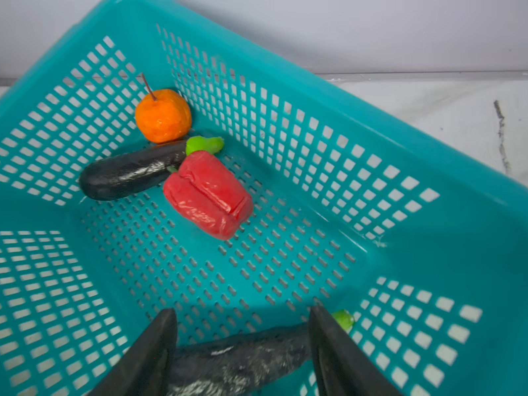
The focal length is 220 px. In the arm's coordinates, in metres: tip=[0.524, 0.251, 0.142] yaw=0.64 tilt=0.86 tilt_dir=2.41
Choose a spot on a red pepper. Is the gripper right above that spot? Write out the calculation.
Red pepper: pixel (205, 191)
Going straight down, the gripper lands at: (265, 300)
Offset right in the picture: about -0.039 m
Offset up in the picture: about 0.079 m
Picture right, in the arm's axes = (cos(yaw), sin(yaw)) = (cos(0.64), sin(0.64)) = (0.802, 0.597)
Picture up, in the arm's axes = (-sin(yaw), cos(yaw)) = (-0.597, 0.802)
Move = offset right * picture right + offset up * picture up = -0.039 * (0.802, 0.597) + 0.079 * (-0.597, 0.802) = (-0.078, 0.040) m
Goal = tip + move = (0.524, 0.251) + (-0.078, 0.040) = (0.446, 0.291) m
Length of the move = sqrt((-0.078)^2 + 0.040^2) = 0.088 m
Lined up (within 0.02 m)? 0.088 >= 0.02, so no
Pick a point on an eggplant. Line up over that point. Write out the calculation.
Eggplant: pixel (128, 174)
Going straight down, the gripper lands at: (265, 300)
Offset right in the picture: about -0.131 m
Offset up in the picture: about 0.112 m
Picture right, in the arm's axes = (cos(yaw), sin(yaw)) = (cos(0.64), sin(0.64)) = (0.802, 0.597)
Picture up, in the arm's axes = (-sin(yaw), cos(yaw)) = (-0.597, 0.802)
Move = offset right * picture right + offset up * picture up = -0.131 * (0.802, 0.597) + 0.112 * (-0.597, 0.802) = (-0.172, 0.012) m
Goal = tip + move = (0.524, 0.251) + (-0.172, 0.012) = (0.352, 0.263) m
Length of the move = sqrt((-0.172)^2 + 0.012^2) = 0.172 m
Lined up already (within 0.02 m)? 0.172 >= 0.02, so no
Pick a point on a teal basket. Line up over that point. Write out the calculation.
Teal basket: pixel (387, 230)
Going straight down, the gripper lands at: (265, 300)
Offset right in the picture: about 0.094 m
Offset up in the picture: about 0.046 m
Picture right, in the arm's axes = (cos(yaw), sin(yaw)) = (cos(0.64), sin(0.64)) = (0.802, 0.597)
Picture up, in the arm's axes = (-sin(yaw), cos(yaw)) = (-0.597, 0.802)
Move = offset right * picture right + offset up * picture up = 0.094 * (0.802, 0.597) + 0.046 * (-0.597, 0.802) = (0.048, 0.093) m
Goal = tip + move = (0.524, 0.251) + (0.048, 0.093) = (0.572, 0.344) m
Length of the move = sqrt(0.048^2 + 0.093^2) = 0.105 m
Lined up already (within 0.02 m)? 0.105 >= 0.02, so no
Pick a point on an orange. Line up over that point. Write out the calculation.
Orange: pixel (163, 116)
Going straight down, the gripper lands at: (265, 300)
Offset right in the picture: about -0.094 m
Offset up in the picture: about 0.166 m
Picture right, in the arm's axes = (cos(yaw), sin(yaw)) = (cos(0.64), sin(0.64)) = (0.802, 0.597)
Picture up, in the arm's axes = (-sin(yaw), cos(yaw)) = (-0.597, 0.802)
Move = offset right * picture right + offset up * picture up = -0.094 * (0.802, 0.597) + 0.166 * (-0.597, 0.802) = (-0.174, 0.077) m
Goal = tip + move = (0.524, 0.251) + (-0.174, 0.077) = (0.350, 0.328) m
Length of the move = sqrt((-0.174)^2 + 0.077^2) = 0.190 m
Lined up already (within 0.02 m)? 0.190 >= 0.02, so no
